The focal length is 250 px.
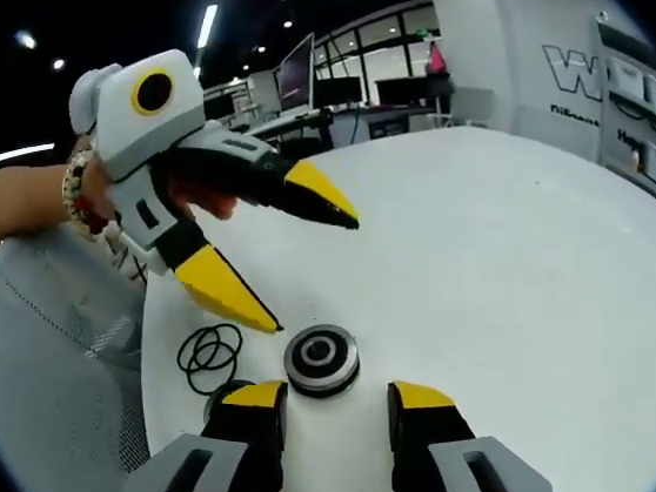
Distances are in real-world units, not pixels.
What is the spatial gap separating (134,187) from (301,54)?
2.311 ft

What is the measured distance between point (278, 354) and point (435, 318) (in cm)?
10.8

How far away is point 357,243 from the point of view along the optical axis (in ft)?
0.792

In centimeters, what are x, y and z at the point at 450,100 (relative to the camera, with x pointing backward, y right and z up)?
(-185.2, 113.7, 140.6)

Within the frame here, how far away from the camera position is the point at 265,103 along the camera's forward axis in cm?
454.9

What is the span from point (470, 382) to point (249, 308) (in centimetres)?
12.3

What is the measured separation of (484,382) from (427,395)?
57 mm

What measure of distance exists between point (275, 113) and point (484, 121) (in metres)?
4.169

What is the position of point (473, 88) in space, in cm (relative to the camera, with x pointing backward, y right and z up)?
(-159.0, 125.0, 142.1)

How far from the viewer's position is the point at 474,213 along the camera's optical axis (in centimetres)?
25.5

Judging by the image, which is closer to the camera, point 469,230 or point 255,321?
point 255,321

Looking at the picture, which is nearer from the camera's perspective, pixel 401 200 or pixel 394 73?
pixel 401 200

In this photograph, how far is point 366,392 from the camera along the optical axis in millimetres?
119

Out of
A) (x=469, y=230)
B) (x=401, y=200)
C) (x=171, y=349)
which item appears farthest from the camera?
(x=401, y=200)

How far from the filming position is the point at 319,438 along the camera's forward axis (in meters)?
0.100

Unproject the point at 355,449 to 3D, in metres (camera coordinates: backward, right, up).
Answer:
(-0.092, 0.013, -0.100)

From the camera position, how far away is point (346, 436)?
9.9 cm

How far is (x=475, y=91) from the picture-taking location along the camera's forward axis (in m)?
1.583

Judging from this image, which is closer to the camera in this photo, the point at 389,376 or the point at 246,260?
the point at 389,376

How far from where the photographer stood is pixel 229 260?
0.260 metres

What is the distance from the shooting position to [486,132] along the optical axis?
753 millimetres

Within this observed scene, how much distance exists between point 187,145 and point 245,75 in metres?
5.672

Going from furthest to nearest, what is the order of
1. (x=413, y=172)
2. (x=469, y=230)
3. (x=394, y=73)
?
(x=394, y=73) → (x=413, y=172) → (x=469, y=230)
